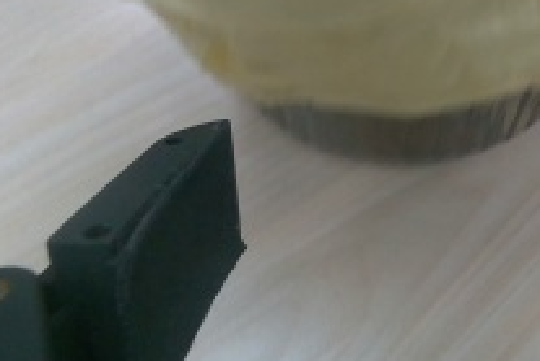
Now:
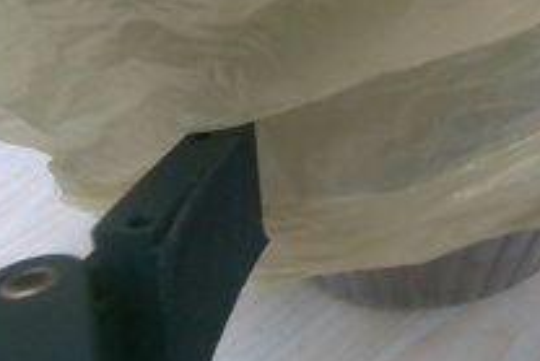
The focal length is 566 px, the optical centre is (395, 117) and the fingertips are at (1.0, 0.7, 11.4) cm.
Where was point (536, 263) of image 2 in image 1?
[515, 128]
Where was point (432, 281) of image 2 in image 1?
[414, 140]
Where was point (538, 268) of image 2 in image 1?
[516, 133]
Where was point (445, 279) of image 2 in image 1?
[427, 138]
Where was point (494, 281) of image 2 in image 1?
[473, 143]
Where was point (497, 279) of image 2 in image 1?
[476, 141]
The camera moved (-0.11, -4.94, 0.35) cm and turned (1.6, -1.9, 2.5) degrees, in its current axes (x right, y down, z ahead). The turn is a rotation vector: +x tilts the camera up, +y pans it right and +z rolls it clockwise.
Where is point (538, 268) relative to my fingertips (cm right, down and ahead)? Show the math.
Match in image 1: (516, 133)
Lens distortion: small
With the camera's turn undone = (516, 133) rotated by (-1.6, 1.9, -2.5) degrees = (537, 143)
Parallax in y = 143 - 268 = -125 px
Pixels from centre = 143 - 117 = 26 px
Depth = (focal length × move down - pixels from centre × move ahead) / parallax = (566 × (-4.94) - 26 × 0.35) / (-125) = (-2796.04 - 9.1) / (-125) = -2805.14 / (-125) = 22.4 cm
Right of the camera = (x - centre x) × depth / focal length = (538 - 395) × 22.4 / 566 = 5.7 cm
Down from the camera = (y - centre y) × depth / focal length = (268 - 117) × 22.4 / 566 = 6.0 cm
From the fingertips = (right, down, depth) - fingertips = (5.7, 6.0, 22.4) - (1.0, 0.7, 11.4) = (4.7, 5.3, 11.0) cm
Between the fingers? no
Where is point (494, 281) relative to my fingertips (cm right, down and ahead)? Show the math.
Match in image 1: (473, 143)
Lens distortion: small
With the camera's turn undone = (473, 143) rotated by (-1.6, 1.9, -2.5) degrees = (494, 155)
Parallax in y = 155 - 281 = -126 px
Pixels from centre = 155 - 117 = 38 px
Depth = (focal length × move down - pixels from centre × move ahead) / parallax = (566 × (-4.94) - 38 × 0.35) / (-126) = (-2796.04 - 13.3) / (-126) = -2809.34 / (-126) = 22.3 cm
Right of the camera = (x - centre x) × depth / focal length = (494 - 395) × 22.3 / 566 = 3.9 cm
Down from the camera = (y - centre y) × depth / focal length = (281 - 117) × 22.3 / 566 = 6.5 cm
From the fingertips = (right, down, depth) - fingertips = (3.9, 6.5, 22.3) - (1.0, 0.7, 11.4) = (2.9, 5.8, 10.9) cm
Between the fingers? no
